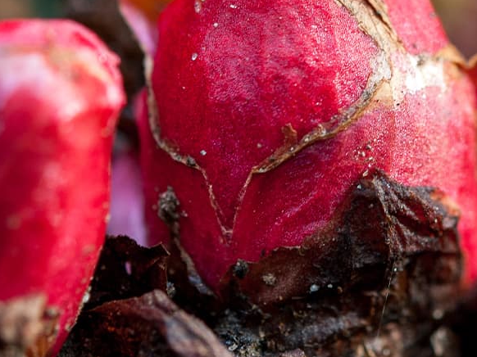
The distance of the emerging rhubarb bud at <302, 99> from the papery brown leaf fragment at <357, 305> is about 2.3cm.
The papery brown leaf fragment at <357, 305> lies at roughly 18.2cm from the camera.
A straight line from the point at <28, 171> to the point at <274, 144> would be 2.7cm long.
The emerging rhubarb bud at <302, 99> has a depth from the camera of 17.7cm.
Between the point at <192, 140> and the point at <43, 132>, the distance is 2.3cm.
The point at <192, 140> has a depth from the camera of 18.0cm.
